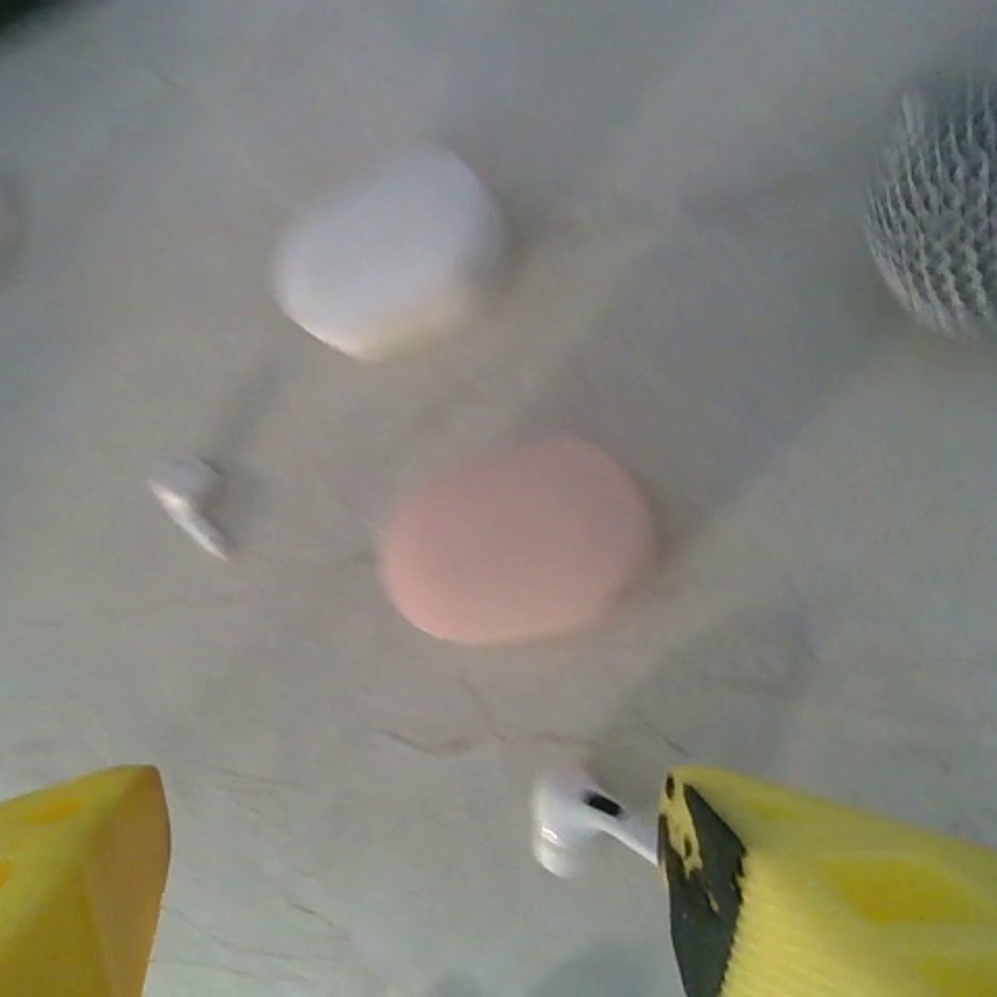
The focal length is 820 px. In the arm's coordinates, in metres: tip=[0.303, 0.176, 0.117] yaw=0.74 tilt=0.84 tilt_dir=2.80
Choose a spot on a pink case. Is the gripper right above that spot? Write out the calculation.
Pink case: at (514, 541)
Where the gripper would land: (623, 765)
Error right in the picture ≈ -0.013 m
Error up in the picture ≈ 0.046 m
Picture right, in the arm's axes = (cos(yaw), sin(yaw)) = (cos(0.74), sin(0.74)) = (0.738, 0.674)
Picture up, in the arm's axes = (-sin(yaw), cos(yaw)) = (-0.674, 0.738)
Move = error right × picture right + error up × picture up = -0.013 × (0.738, 0.674) + 0.046 × (-0.674, 0.738) = (-0.041, 0.025) m
Goal = tip + move = (0.303, 0.176) + (-0.041, 0.025) = (0.262, 0.201) m
Length of the move = √((-0.041)² + 0.025²) = 0.048 m
Lined up (within 0.02 m)? 0.048 ≥ 0.02, so no
